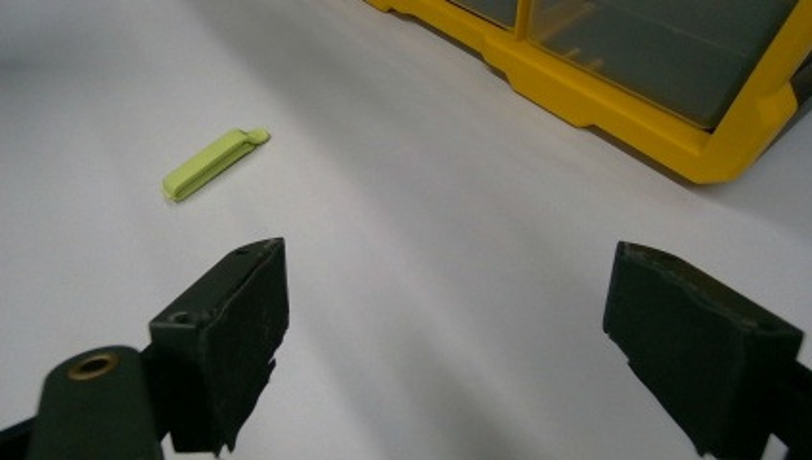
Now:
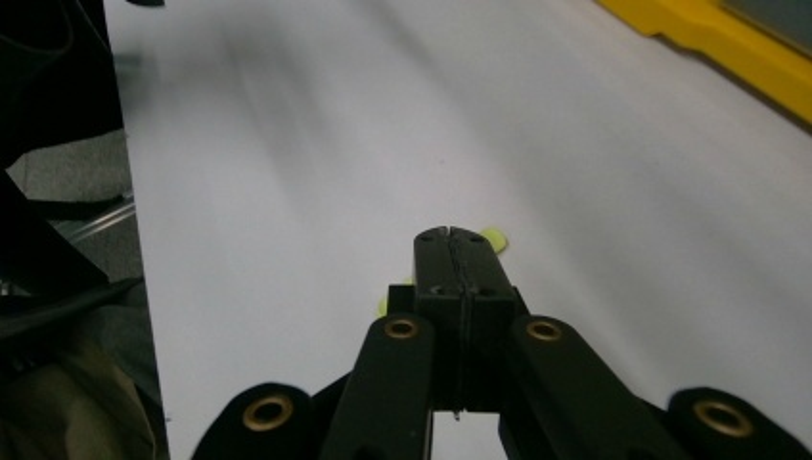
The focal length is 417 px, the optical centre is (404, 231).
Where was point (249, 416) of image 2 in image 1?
on the gripper
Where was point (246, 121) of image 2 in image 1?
[67, 90]
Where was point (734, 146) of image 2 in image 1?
[429, 66]
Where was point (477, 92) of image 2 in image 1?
[263, 53]
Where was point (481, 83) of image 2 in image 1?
[267, 48]
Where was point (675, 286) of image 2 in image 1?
[380, 145]
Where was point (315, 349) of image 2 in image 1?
[108, 227]
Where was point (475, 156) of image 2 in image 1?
[255, 91]
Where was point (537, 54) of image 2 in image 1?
[309, 28]
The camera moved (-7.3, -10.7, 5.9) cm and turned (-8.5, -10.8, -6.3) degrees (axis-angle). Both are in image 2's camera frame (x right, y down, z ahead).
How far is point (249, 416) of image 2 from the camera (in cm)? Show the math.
In image 1: it moves with the camera, so can't triangulate
Estimated depth ≈ 5.5 cm
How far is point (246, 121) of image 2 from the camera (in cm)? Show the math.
In image 1: (67, 90)
Lens distortion: small
Without the rotation = (67, 90) rotated by (8.5, 10.8, 6.3) degrees = (183, 8)
Shift in y = 8 - 121 = -113 px
Pixels from centre = 8 - 231 = -223 px
Depth = (focal length × move down - pixels from centre × move ahead) / shift = (417 × (-10.7) - (-223) × 5.9) / (-113) = (-4461.9 - (-1315.7)) / (-113) = -3146.2 / (-113) = 27.8 cm
